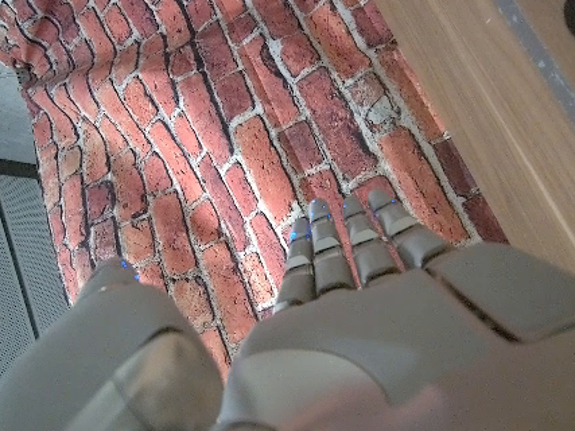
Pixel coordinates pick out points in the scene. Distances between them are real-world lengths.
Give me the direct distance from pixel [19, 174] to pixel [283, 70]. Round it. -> 147 centimeters.
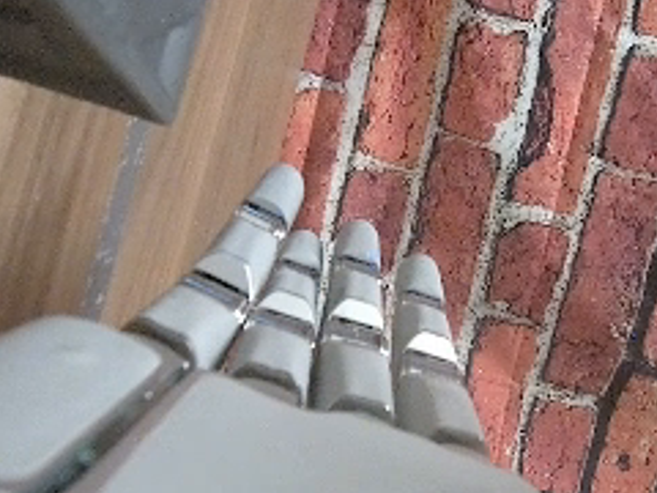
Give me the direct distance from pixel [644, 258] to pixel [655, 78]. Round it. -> 13 centimeters.
